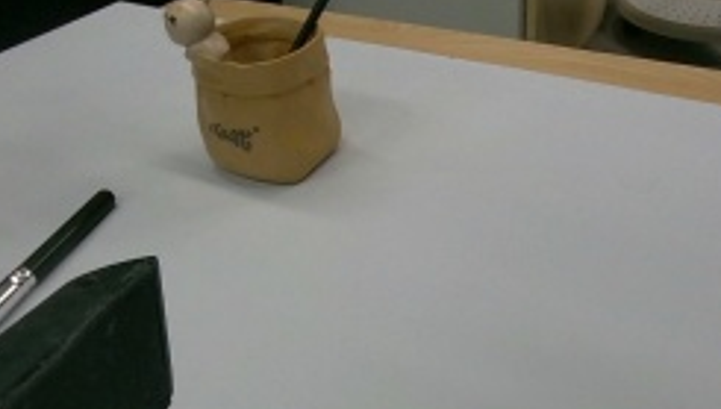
Which is closest to the camera between pixel x=345, y=348 and pixel x=378, y=154? Pixel x=345, y=348
Estimate the camera's range to pixel x=590, y=72. Answer in centimetres. Round it. 49 cm
Camera distance of pixel x=42, y=248 (centimetres)? Round it. 34 cm
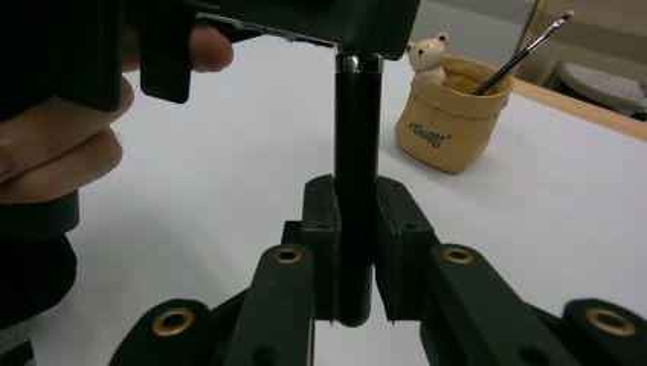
Which is closest to the camera between pixel x=87, y=139 and pixel x=78, y=232? Pixel x=87, y=139
Estimate the camera's range to pixel x=131, y=269. Answer in centimetres. Round it. 22 cm
Camera distance of pixel x=498, y=86 (centimetres)? Round it. 28 cm
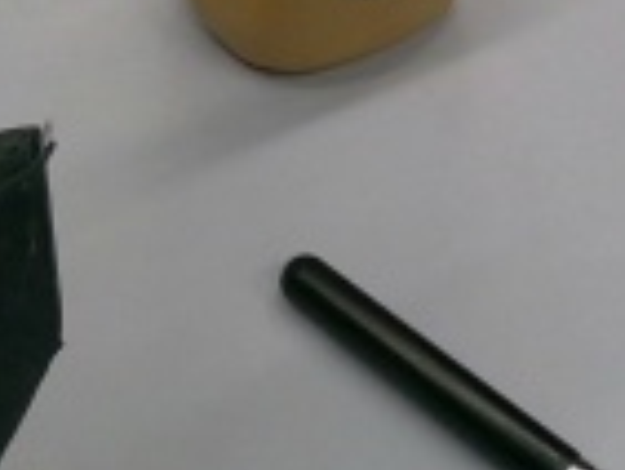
Estimate the camera's range to pixel x=232, y=352. Answer in centimetres. Round it. 21 cm
Camera distance of pixel x=432, y=250 (centimetres)? Round it. 23 cm
